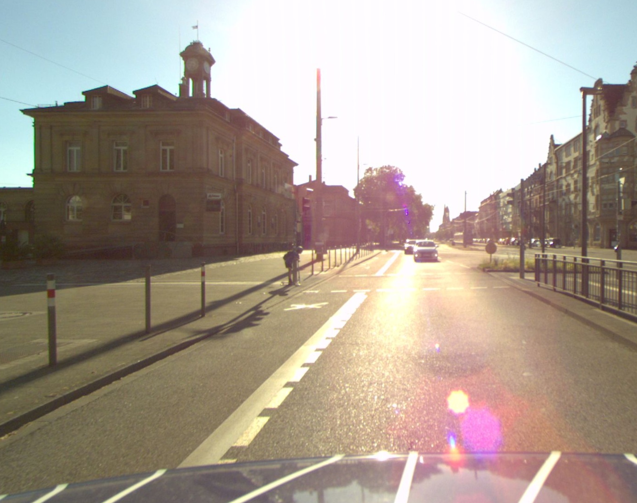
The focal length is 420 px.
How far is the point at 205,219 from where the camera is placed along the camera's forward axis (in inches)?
1260

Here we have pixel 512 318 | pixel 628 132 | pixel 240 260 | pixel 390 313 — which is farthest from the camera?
pixel 628 132

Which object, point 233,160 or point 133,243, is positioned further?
point 233,160

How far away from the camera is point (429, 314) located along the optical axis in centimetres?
872

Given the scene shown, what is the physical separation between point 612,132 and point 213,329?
197 feet

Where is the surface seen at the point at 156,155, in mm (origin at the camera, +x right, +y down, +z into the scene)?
(-10675, -6703, 32623)

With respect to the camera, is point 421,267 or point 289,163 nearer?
point 421,267

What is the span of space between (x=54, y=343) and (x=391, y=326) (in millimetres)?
5459

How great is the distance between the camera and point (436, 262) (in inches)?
1046

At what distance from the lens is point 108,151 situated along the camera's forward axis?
33481 millimetres

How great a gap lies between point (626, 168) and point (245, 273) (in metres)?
52.9

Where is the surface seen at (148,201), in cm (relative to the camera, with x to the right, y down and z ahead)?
(-1165, -363, 3401)

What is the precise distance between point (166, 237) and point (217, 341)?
2689 cm

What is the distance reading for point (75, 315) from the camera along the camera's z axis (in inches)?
427

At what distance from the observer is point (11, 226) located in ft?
117

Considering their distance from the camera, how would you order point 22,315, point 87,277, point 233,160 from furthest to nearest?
1. point 233,160
2. point 87,277
3. point 22,315

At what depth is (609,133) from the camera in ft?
162

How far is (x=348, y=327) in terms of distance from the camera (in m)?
8.02

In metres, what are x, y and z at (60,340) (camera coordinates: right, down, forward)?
(-4.04, 1.45, 8.11)

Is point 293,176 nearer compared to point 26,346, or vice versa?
point 26,346

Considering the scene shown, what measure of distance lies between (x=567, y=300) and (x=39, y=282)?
66.0 ft

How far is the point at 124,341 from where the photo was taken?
7.86m

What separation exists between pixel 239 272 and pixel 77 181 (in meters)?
18.7
